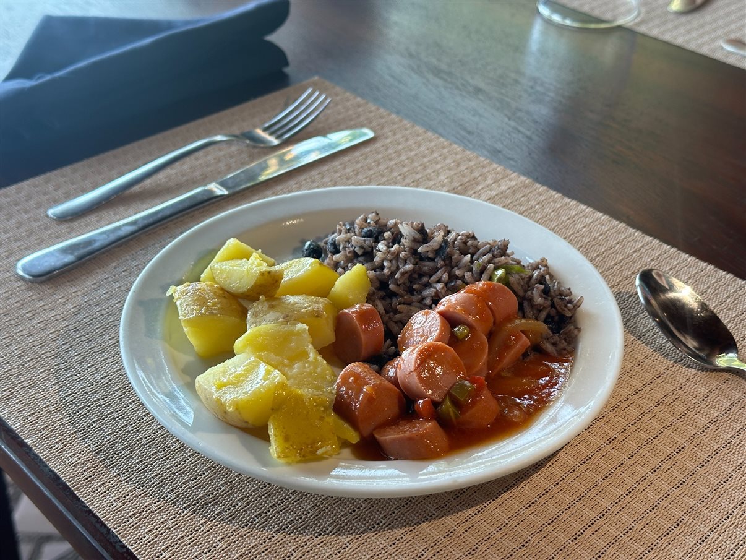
Question: Estimate the sausage round near (366, 398)'s real width, not how big it looks in the image.
Answer: 0.024 m

Question: Determine the length of the fork near (250, 137).
Answer: 0.202 m

Question: How long is the table knife near (183, 203) physically?
Answer: 0.224 m

Question: Say the depth of the fork near (250, 137).
Answer: 0.710 m

Question: Seen from the camera, which is farther off, the table knife near (183, 203) or the sausage round near (366, 398)?
Answer: the table knife

